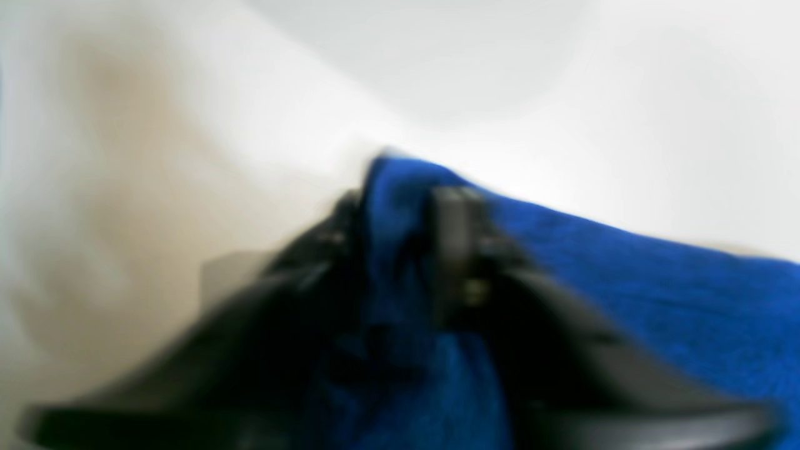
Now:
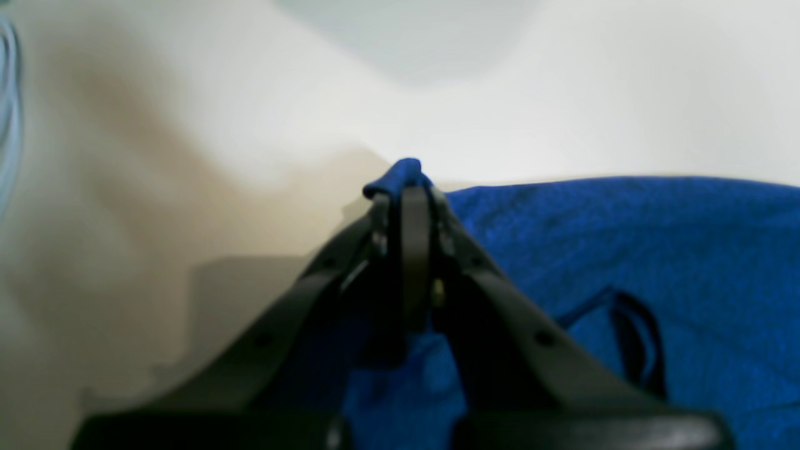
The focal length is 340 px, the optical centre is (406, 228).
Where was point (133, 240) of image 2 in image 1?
[104, 290]
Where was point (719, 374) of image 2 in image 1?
out of view
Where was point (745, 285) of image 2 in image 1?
out of view
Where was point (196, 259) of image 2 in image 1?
[175, 316]
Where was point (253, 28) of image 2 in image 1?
[249, 39]
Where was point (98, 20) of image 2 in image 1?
[76, 30]
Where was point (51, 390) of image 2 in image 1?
out of view
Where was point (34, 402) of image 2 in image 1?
out of view
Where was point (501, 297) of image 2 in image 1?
on the gripper
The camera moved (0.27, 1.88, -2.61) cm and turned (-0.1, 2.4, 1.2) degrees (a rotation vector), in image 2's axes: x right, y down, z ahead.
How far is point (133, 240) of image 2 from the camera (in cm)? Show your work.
In image 1: (104, 290)
Lens distortion: small
Without the rotation = (104, 290) rotated by (0.1, -2.4, -1.2) degrees = (79, 299)
Parallax in y = 299 - 240 = 59 px
Pixels from centre = 299 - 228 = 71 px
Depth = (focal length × move down - pixels from centre × move ahead) / parallax = (340 × 1.88 - 71 × (-2.61)) / 59 = (639.2 - (-185.31)) / 59 = 824.51 / 59 = 14.0 cm
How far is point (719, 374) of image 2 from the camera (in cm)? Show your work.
In image 1: out of view, so can't triangulate
Depth ≈ 11.8 cm
